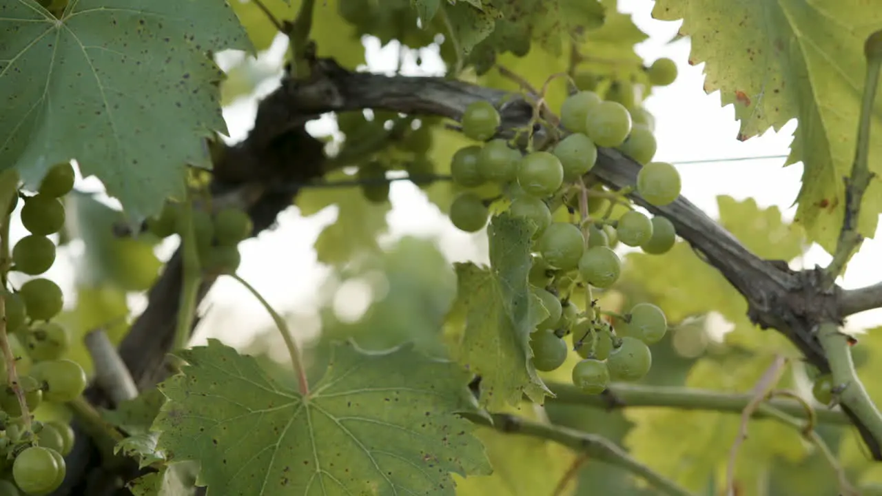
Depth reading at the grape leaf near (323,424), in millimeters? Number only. 454
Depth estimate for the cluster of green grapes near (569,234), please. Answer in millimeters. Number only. 429
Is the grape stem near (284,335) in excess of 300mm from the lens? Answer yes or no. Yes.
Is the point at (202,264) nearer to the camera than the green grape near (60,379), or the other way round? green grape near (60,379)
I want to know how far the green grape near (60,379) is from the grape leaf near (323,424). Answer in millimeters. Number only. 87
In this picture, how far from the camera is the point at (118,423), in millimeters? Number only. 479
